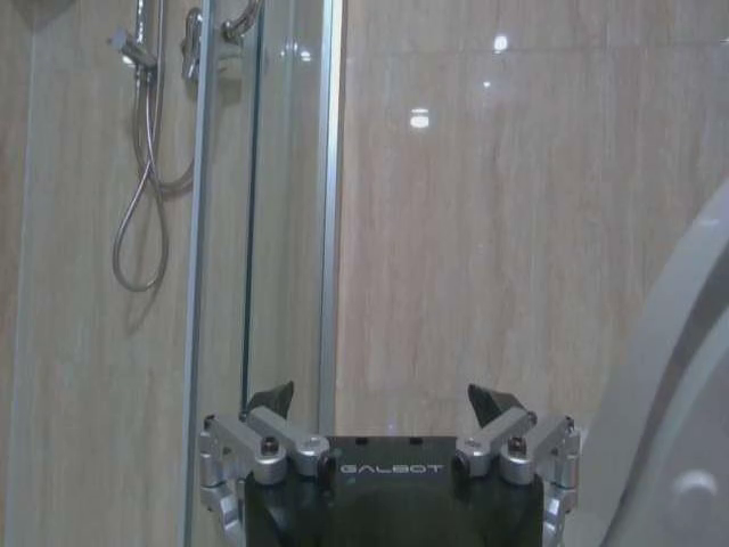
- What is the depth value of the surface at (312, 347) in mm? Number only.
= 756
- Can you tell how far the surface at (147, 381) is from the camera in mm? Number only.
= 872
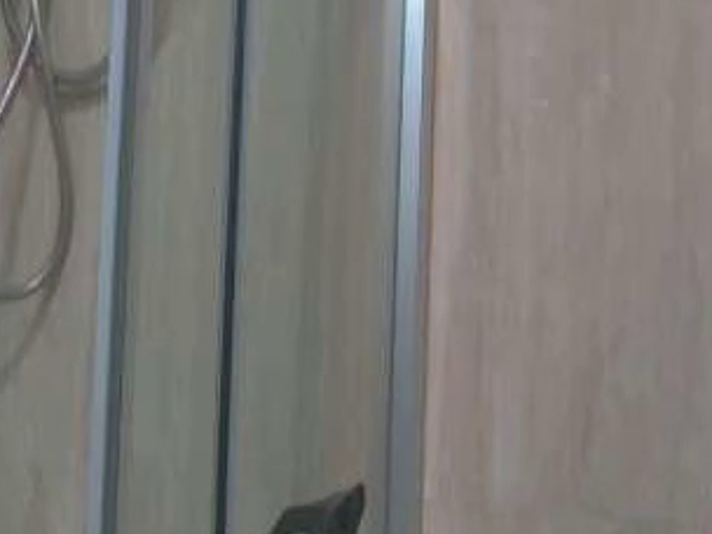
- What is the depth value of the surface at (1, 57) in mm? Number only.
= 1008
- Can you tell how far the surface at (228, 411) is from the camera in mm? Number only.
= 460
